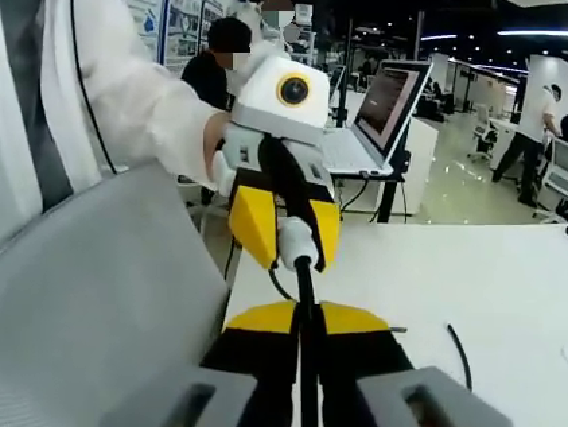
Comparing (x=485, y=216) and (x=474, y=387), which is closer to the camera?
(x=474, y=387)

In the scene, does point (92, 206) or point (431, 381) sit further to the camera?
point (92, 206)

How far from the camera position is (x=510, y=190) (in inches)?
107.81

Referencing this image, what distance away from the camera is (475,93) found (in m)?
4.134

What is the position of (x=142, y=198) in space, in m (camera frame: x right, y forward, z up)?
(-0.170, 0.309, 0.013)

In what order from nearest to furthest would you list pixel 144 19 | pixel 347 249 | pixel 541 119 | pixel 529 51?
pixel 347 249 < pixel 144 19 < pixel 541 119 < pixel 529 51

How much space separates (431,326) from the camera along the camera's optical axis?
386 mm

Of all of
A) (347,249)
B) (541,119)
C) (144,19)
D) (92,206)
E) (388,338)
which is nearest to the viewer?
(388,338)

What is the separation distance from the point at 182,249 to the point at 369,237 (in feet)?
1.313

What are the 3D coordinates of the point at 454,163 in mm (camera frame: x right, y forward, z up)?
(2387, 3426, 649)

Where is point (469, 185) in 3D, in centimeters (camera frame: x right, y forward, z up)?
(216.5, 281.2, 27.7)

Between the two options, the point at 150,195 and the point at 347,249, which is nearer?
the point at 150,195

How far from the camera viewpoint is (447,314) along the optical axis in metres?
0.403

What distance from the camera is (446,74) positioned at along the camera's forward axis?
4444mm

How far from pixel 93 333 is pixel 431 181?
323.6 cm

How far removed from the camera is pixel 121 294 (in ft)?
0.854

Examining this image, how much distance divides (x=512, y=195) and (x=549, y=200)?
21.73 inches

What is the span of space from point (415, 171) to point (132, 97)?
2.033m

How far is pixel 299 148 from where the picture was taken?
0.746 feet

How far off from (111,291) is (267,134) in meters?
0.225

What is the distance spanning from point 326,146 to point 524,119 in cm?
335.0

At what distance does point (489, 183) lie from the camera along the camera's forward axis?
2.885m

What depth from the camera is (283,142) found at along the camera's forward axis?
8.96 inches
